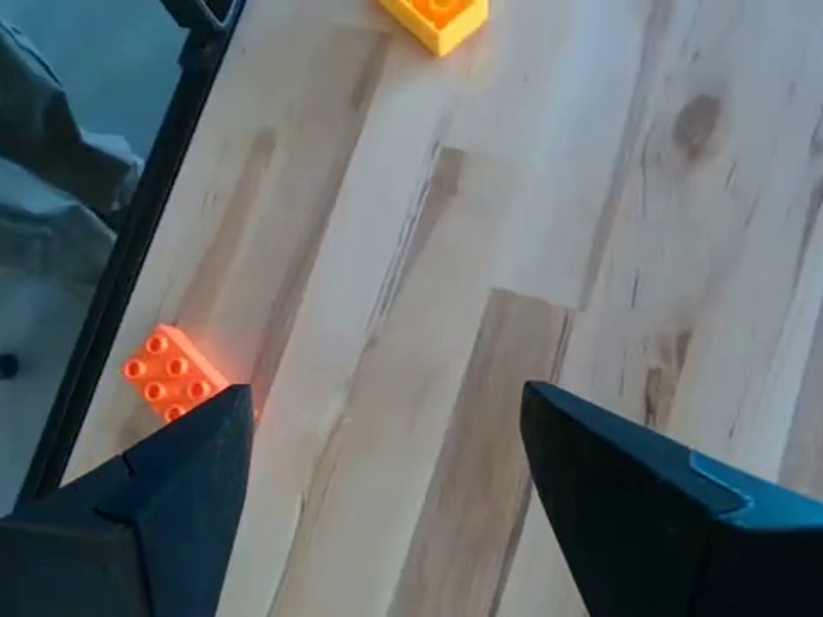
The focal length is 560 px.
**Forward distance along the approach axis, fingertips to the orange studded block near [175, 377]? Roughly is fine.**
15 cm

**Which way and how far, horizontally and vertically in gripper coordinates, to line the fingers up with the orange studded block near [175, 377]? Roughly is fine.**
left: 9 cm, down: 7 cm

